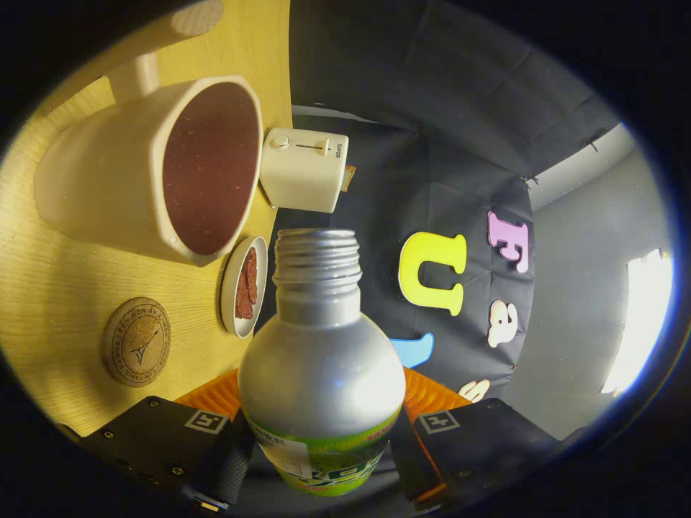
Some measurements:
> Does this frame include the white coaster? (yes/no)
no
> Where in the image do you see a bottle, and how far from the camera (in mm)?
(322,367), 67 millimetres
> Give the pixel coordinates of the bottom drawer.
not in this picture
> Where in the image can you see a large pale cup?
(156,169)
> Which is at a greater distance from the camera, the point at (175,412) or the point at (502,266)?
the point at (502,266)
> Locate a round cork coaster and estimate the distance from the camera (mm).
(137,342), 116 millimetres
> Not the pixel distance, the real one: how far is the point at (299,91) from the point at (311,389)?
1094 millimetres
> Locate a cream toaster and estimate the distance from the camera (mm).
(304,169), 378 millimetres
